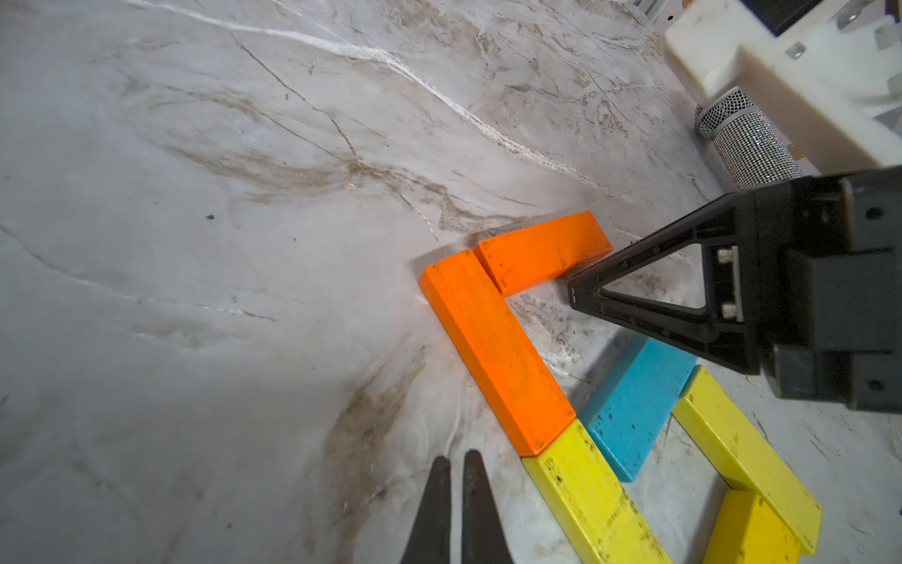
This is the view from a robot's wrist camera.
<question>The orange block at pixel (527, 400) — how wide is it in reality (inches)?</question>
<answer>I'd estimate 1.2 inches.</answer>
